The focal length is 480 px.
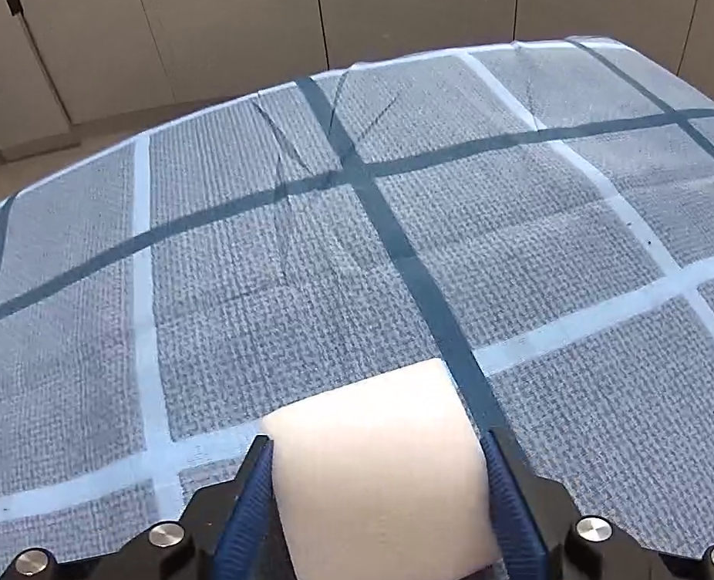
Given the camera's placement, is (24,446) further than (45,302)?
No

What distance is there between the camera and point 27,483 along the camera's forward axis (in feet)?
0.46

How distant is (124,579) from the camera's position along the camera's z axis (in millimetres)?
60

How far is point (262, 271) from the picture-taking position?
0.18 meters

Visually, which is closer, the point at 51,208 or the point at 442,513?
the point at 442,513

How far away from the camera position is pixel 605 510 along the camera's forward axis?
119 millimetres

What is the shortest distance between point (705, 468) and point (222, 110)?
29.7 cm

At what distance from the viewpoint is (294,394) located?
0.501 ft

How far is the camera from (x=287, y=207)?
0.671ft

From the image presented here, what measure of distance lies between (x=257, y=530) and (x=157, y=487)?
2.42 inches

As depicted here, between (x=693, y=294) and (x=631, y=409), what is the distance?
66mm

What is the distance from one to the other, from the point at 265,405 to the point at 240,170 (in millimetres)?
125

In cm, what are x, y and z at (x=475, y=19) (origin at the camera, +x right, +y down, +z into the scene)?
(25.2, -60.0, 90.4)

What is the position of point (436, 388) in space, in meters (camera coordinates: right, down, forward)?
(0.021, 0.026, 0.121)

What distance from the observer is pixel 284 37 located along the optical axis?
99.2cm

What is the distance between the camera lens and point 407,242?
0.617 feet

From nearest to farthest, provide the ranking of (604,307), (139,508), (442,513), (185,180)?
(442,513) → (139,508) → (604,307) → (185,180)

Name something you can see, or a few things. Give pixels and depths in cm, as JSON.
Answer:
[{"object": "checked tablecloth", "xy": [534, 219], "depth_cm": 19.2}, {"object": "white foam block", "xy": [380, 489], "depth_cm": 10.6}]
